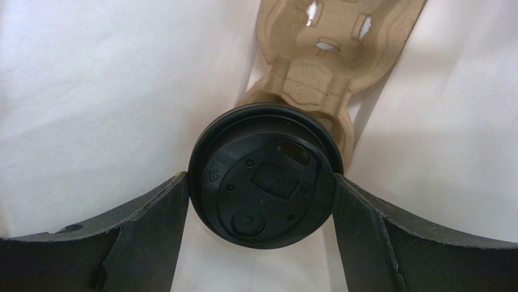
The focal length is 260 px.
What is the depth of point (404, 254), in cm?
7.4
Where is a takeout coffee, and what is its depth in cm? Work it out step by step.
Location: (262, 189)
Edge pixels: (192, 154), (334, 196)
Apparent span = √((334 - 192)² + (196 - 154)²) = 148 px
Actual span ≈ 7.9 cm
Depth = focal length · actual span / apparent span = 260 · 7.9 / 148 = 13.9 cm
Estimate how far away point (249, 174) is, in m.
0.134
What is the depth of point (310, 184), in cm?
13.7
